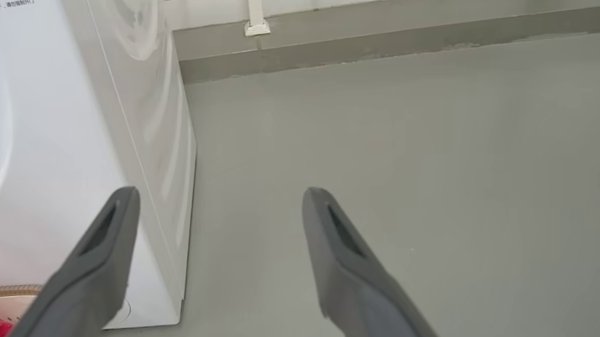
Q: Using depth, how far is the spot at pixel (509,201) from the spot at pixel (92,9), in m?
A: 0.706
Q: Depth of the spot at pixel (92,9) from the viewer, in m?
A: 0.343
Q: Let me know the depth of the spot at pixel (508,333). Use m.
A: 0.587
Q: Tell me how far into the scene the spot at pixel (95,90) sits, measured from the camera. Use m.
A: 0.333
Q: Given the spot at pixel (145,267) and the spot at pixel (509,201), return the one farther from the camera.
A: spot at pixel (509,201)
Q: Distance of the spot at pixel (145,267) relative to the spot at pixel (382,295), in m?
A: 0.450
